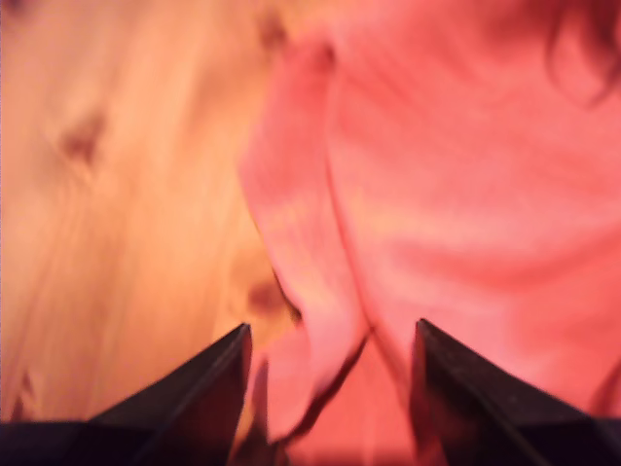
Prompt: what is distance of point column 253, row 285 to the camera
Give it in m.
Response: 0.209 meters.

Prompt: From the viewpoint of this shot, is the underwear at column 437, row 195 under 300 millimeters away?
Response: Yes.

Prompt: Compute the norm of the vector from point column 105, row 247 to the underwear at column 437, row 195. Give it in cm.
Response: 17.0 centimeters.

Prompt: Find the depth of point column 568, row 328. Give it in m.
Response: 0.175 meters.

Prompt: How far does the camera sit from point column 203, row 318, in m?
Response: 0.210 meters.

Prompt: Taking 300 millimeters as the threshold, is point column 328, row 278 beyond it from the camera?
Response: No.

